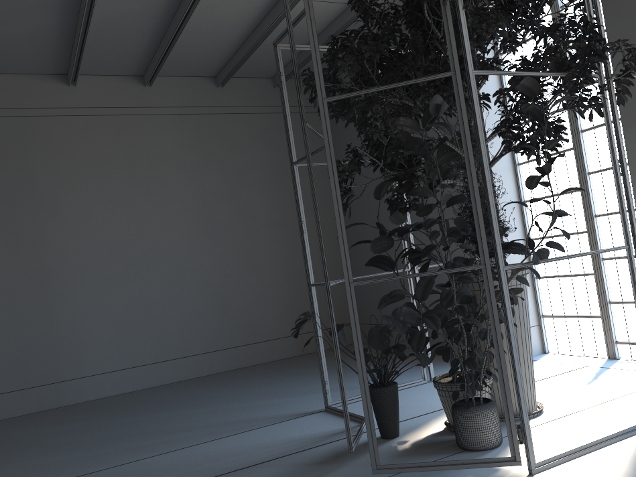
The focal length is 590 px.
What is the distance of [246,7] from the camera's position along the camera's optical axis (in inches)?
266

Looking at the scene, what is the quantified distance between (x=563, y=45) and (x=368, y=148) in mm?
1768

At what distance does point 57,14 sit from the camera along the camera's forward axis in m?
6.29

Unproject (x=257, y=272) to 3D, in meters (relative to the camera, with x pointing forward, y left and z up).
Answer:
(8.87, 0.91, -0.51)

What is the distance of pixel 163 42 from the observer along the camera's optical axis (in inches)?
286

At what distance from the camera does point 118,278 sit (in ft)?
26.2

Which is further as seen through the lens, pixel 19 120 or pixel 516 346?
pixel 19 120

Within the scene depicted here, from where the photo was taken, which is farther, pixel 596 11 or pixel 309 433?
pixel 309 433

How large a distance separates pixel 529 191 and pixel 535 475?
3.90 metres

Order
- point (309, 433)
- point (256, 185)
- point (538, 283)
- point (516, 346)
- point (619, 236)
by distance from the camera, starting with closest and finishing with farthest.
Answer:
point (516, 346), point (309, 433), point (619, 236), point (538, 283), point (256, 185)

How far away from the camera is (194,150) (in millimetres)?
8646

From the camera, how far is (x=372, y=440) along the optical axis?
3426 millimetres

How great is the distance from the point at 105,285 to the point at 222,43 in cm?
353

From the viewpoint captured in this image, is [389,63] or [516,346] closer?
[516,346]

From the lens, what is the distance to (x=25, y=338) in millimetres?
7416

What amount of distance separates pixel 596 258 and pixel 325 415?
3037 mm

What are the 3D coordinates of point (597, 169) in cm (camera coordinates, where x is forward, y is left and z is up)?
(572, -268, 66)

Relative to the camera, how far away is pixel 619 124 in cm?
386

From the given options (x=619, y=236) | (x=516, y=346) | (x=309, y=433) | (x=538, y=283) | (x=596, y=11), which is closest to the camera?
(x=516, y=346)

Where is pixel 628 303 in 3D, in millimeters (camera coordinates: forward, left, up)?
(5561, -2901, -605)

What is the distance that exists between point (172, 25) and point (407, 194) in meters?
4.15

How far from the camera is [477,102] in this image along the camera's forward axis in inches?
132

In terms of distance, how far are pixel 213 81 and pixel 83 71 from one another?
184 centimetres
